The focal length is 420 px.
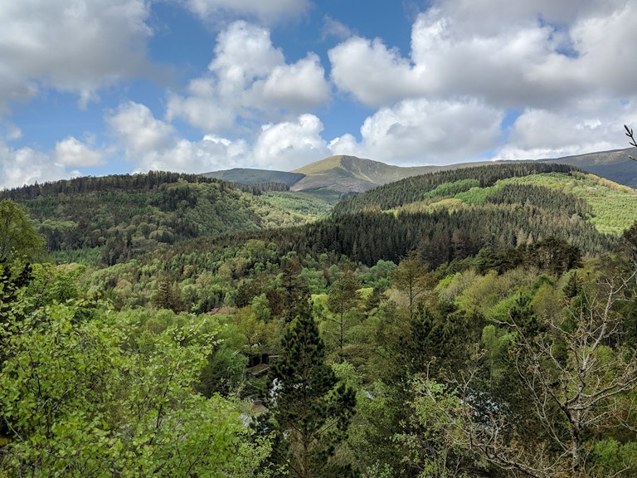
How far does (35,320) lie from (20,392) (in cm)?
194

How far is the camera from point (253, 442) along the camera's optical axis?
2214 centimetres

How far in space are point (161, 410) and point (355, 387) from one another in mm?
27481

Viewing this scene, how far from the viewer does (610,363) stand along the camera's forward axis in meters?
8.56

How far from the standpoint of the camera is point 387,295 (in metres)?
72.8

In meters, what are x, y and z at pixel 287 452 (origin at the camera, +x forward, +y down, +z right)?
(23.38, 11.77, -1.65)

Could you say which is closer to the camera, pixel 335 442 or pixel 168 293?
pixel 335 442

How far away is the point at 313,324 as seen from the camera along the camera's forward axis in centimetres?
2539

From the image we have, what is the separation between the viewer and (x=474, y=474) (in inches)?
1181

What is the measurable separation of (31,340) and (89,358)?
1311mm

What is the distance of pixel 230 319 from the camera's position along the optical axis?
6226cm

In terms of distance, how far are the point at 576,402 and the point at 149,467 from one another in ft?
29.7

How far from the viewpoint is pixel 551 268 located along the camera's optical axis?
61.7m

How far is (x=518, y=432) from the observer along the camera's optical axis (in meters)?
22.1

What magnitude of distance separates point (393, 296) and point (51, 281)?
51.1 metres

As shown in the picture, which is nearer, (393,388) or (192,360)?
(192,360)

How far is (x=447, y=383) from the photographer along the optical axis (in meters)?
24.9

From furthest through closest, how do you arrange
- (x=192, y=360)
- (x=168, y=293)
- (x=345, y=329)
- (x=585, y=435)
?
(x=168, y=293)
(x=345, y=329)
(x=585, y=435)
(x=192, y=360)

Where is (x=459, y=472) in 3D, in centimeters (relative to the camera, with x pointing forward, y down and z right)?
(2354, 1331, 808)

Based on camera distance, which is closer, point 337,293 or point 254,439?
point 254,439

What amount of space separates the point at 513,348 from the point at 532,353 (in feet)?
12.0

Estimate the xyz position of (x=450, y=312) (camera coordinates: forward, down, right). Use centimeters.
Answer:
(4153, 739, 1332)

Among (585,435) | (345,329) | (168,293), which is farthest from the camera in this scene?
(168,293)
